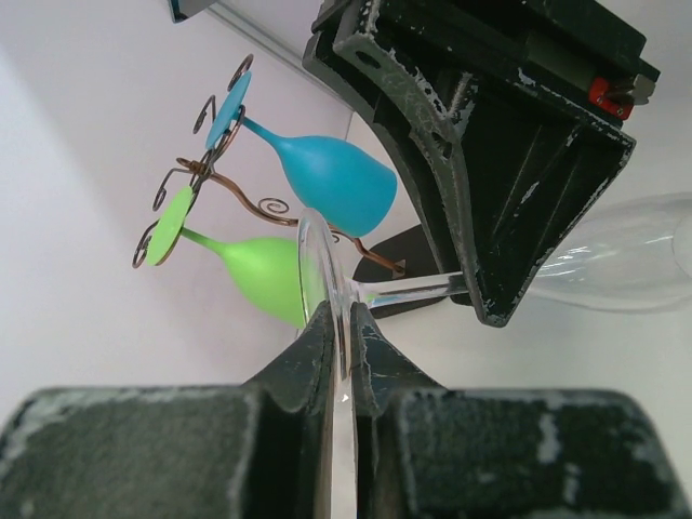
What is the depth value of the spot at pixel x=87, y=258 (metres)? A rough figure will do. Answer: approx. 0.65 metres
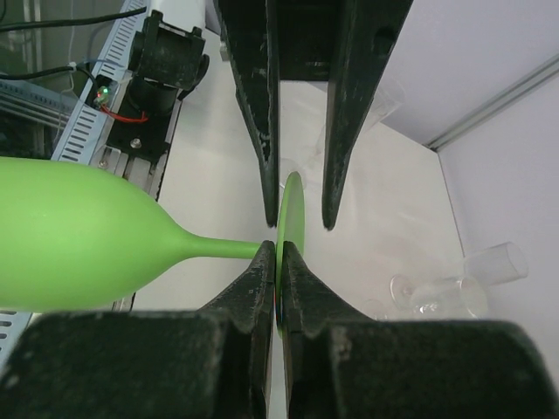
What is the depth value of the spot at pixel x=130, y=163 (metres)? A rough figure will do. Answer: approx. 0.46 metres
